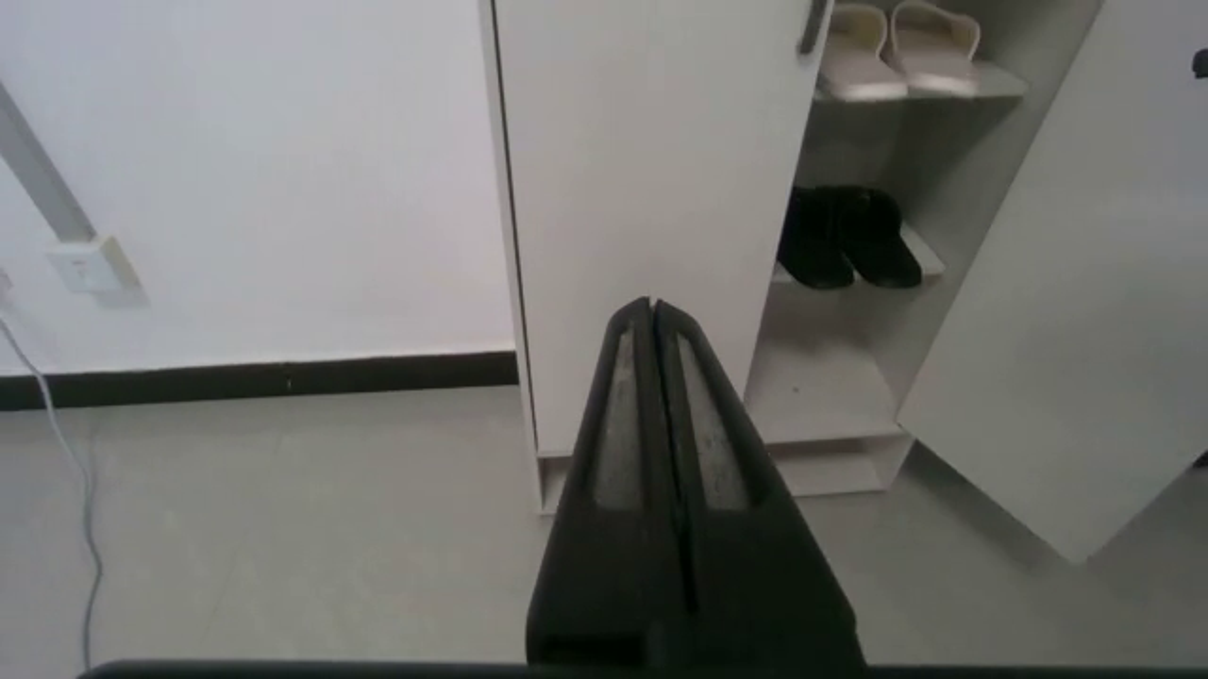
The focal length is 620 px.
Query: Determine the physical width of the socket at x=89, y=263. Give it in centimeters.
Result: 9.0 cm
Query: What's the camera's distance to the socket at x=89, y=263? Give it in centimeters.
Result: 85.5 cm
